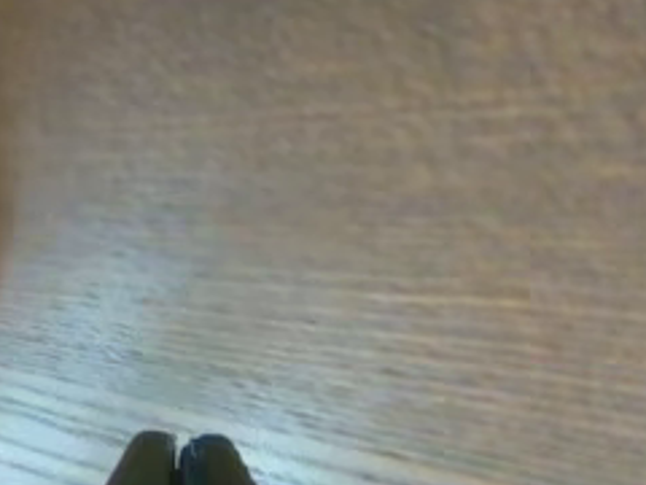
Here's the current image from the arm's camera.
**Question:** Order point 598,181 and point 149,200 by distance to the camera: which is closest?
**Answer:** Measured from the camera, the closer of point 598,181 and point 149,200 is point 598,181.

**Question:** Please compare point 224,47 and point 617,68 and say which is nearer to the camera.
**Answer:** Of point 224,47 and point 617,68, the one in front from the camera's view is point 617,68.

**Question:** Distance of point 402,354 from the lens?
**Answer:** Point 402,354 is at a depth of 0.184 m.

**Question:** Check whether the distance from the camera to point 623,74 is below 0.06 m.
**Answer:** no

